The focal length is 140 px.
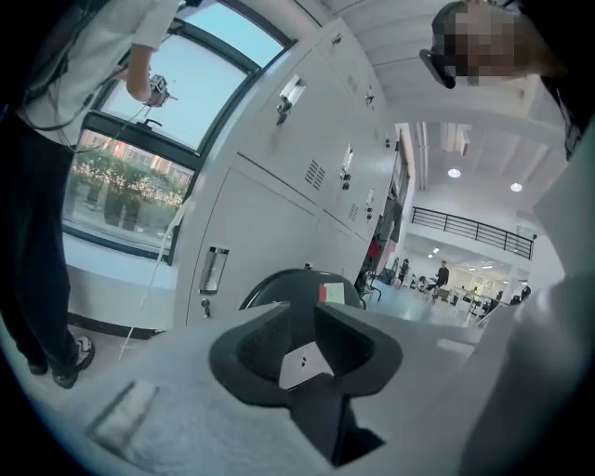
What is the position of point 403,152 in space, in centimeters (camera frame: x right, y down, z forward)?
(373.4, -292.9, 399.2)

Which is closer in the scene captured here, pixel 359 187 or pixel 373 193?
pixel 359 187

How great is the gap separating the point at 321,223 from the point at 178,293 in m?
0.401

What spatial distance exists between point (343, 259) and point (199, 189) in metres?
0.590

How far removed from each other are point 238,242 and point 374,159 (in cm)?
70.8

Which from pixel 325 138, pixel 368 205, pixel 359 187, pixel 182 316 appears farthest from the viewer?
pixel 368 205

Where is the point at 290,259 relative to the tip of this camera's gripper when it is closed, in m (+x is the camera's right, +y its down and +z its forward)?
(-0.036, 0.019, 0.273)

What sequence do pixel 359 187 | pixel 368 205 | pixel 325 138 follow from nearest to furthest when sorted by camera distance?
pixel 325 138 < pixel 359 187 < pixel 368 205

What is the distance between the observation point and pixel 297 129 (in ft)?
0.933

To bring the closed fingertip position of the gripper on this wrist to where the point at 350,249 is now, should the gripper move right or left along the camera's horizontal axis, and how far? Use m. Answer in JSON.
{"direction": "right", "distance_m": 0.234}

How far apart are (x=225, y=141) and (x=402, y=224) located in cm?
650.0

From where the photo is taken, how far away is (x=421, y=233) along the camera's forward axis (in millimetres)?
5325

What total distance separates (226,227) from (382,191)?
88.9 centimetres

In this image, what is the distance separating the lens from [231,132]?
0.197 m

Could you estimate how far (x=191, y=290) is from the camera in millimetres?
220

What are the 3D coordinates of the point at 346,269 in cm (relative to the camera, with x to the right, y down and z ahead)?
(23.0, 18.0, 67.9)

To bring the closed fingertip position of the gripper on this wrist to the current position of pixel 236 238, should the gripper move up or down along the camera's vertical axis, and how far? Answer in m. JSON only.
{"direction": "up", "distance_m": 0.044}

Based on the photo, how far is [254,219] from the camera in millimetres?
279

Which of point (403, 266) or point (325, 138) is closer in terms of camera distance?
point (325, 138)

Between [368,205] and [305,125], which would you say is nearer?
[305,125]

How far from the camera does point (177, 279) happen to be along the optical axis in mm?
198

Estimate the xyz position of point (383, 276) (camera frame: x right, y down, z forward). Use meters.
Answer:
(2.840, 1.482, 4.310)

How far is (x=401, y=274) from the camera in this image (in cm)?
592.8

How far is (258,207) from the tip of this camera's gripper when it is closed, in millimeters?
220

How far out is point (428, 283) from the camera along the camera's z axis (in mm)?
5294

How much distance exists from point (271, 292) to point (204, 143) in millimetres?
937

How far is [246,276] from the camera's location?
11.76 inches
